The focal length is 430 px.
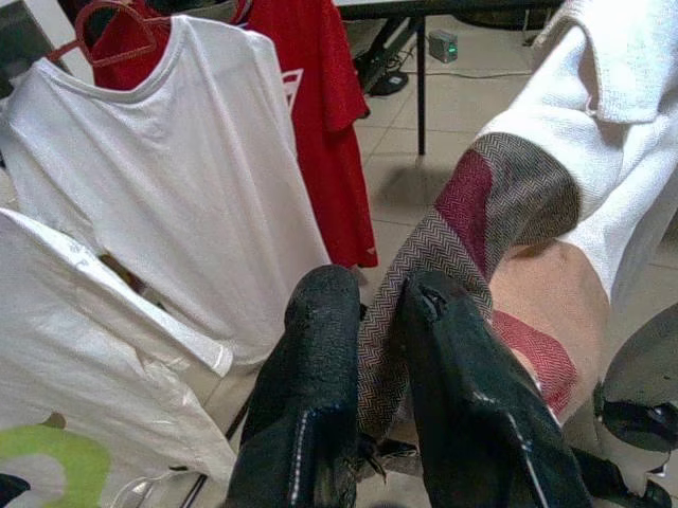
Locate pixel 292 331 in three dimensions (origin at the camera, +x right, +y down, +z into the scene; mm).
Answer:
(-8, 13, 74)

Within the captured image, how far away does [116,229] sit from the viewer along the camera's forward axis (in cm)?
65.3

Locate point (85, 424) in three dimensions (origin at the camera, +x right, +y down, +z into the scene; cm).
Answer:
(-34.3, 22.8, 57.8)

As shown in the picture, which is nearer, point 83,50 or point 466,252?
point 466,252

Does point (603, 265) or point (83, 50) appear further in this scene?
point (83, 50)

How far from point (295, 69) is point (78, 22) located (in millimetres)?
303

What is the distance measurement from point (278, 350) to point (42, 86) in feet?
1.936

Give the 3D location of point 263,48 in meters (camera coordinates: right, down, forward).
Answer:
(-0.100, -0.268, 0.556)

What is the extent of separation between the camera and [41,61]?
495 mm

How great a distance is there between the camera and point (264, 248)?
77.8cm

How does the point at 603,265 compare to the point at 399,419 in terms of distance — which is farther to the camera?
the point at 603,265

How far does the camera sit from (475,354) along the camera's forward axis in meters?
0.066

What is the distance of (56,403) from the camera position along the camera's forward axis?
534 millimetres

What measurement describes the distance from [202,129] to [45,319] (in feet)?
1.019

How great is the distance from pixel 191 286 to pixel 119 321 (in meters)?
0.346

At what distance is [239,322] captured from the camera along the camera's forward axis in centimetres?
89.6

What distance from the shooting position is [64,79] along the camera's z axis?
1.664ft

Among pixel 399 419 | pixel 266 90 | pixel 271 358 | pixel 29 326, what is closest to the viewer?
pixel 271 358

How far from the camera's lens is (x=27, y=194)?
0.581m

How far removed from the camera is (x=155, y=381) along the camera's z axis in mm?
528

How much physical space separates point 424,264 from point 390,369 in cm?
2.6

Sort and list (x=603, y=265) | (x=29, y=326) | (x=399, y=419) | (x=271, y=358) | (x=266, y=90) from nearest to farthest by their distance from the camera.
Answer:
(x=271, y=358) < (x=399, y=419) < (x=603, y=265) < (x=29, y=326) < (x=266, y=90)

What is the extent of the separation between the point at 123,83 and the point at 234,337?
54.4 centimetres
